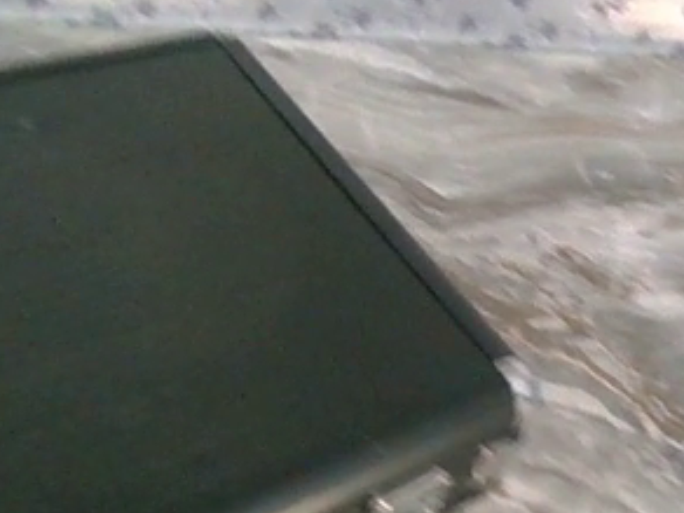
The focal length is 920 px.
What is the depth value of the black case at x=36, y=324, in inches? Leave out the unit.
10.3

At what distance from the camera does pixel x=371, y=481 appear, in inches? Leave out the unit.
9.6

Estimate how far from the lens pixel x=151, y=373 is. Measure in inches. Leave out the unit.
10.0

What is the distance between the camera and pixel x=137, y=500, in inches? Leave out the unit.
8.9

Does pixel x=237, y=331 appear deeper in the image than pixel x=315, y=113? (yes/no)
no

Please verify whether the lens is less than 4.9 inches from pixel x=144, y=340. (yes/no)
no

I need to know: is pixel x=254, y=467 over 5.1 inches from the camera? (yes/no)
yes

